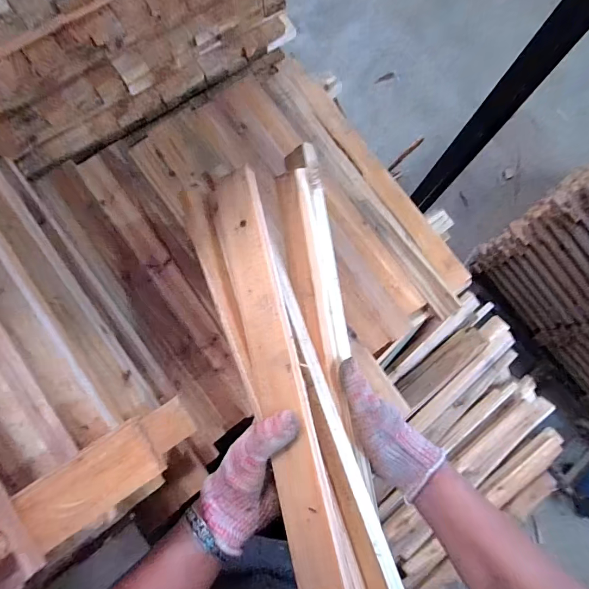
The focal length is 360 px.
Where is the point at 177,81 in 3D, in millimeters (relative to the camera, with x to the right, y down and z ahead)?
(-196, -357, 631)

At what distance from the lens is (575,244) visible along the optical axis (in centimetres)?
139.2

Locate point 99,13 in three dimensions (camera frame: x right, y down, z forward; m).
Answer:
(-0.249, -0.359, 0.485)

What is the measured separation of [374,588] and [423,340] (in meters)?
0.543

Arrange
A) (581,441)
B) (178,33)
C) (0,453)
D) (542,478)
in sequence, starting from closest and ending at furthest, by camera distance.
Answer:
(0,453) < (178,33) < (542,478) < (581,441)

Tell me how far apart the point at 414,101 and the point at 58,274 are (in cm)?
233.1

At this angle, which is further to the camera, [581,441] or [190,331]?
[581,441]

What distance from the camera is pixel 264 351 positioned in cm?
35.0

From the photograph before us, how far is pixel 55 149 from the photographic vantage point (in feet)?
2.026

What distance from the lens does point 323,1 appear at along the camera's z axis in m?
2.285

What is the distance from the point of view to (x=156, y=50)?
56.3 centimetres

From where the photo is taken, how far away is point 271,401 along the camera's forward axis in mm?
336

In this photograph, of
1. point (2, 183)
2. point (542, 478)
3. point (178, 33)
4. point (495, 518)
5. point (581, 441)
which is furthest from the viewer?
point (581, 441)

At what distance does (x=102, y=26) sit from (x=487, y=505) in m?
0.722

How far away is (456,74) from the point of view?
7.121 feet

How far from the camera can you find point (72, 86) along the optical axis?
1.819 ft

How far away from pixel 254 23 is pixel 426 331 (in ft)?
2.180

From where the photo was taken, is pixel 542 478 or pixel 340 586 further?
pixel 542 478

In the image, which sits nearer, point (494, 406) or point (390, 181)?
point (390, 181)

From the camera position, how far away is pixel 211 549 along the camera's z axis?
31.6cm

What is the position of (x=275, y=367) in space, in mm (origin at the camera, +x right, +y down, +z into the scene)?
(-18, 69, 343)

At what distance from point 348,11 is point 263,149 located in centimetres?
223.0

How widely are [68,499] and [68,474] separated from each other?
15mm
